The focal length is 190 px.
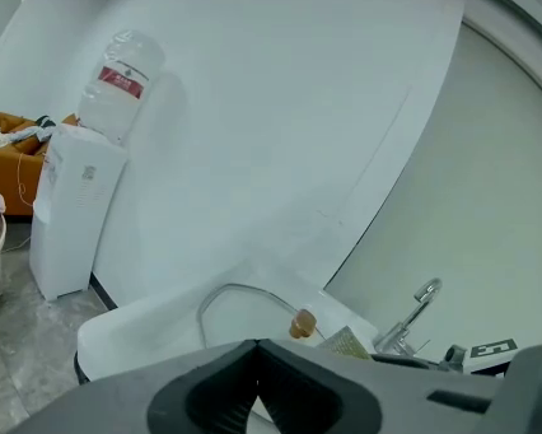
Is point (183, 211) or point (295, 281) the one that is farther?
point (183, 211)

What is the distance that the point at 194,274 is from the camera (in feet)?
2.17

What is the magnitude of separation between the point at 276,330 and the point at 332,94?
0.71 meters

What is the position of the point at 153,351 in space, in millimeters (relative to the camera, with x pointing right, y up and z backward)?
(-118, -134, -143)

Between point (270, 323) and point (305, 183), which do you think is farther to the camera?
point (305, 183)

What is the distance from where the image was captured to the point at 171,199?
709 mm

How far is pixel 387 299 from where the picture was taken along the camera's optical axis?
0.65 metres

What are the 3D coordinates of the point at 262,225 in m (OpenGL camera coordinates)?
(-0.026, -0.028, -0.614)

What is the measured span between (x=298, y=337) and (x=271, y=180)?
469 millimetres

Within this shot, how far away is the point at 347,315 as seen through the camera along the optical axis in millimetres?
524

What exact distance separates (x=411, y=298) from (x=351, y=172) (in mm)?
538

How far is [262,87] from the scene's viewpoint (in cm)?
65.6

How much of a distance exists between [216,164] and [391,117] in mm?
600

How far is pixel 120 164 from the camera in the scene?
742 millimetres

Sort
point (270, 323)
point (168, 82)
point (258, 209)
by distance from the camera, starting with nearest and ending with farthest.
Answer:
1. point (270, 323)
2. point (258, 209)
3. point (168, 82)

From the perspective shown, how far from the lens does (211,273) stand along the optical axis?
13.37 inches

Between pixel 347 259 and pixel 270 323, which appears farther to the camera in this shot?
pixel 347 259

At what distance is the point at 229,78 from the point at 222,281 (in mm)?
769

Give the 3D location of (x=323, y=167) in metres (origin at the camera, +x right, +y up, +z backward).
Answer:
(0.161, 0.153, -0.586)

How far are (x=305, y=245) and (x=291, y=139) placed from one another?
33.9cm

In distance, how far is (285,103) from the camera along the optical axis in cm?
63.1

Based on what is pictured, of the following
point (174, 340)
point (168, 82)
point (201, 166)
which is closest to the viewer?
point (174, 340)

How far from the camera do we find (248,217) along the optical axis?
2.057 feet
